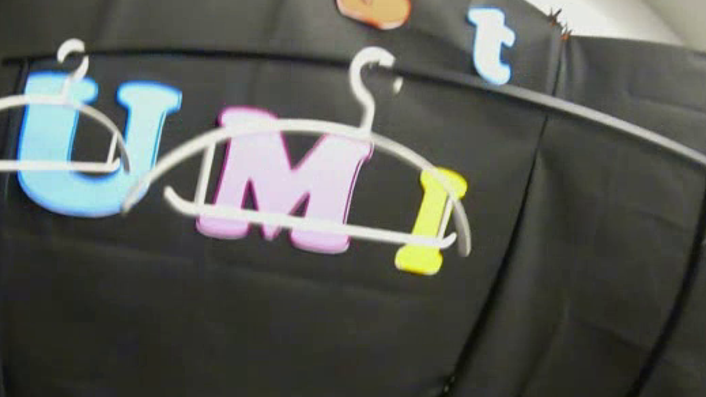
1. What's the distance from my viewpoint to the spot at [14, 26]? Reply in plain English.
Somewhere near 63.5cm.
2. What distance is the spot at [441, 347] from the camera at? Reply in plain English.
Estimated at 106.2cm.
3. Figure out whether the spot at [63, 112] or the spot at [438, 337] is nearer the camera. Reply in plain English.
Looks like the spot at [63, 112].
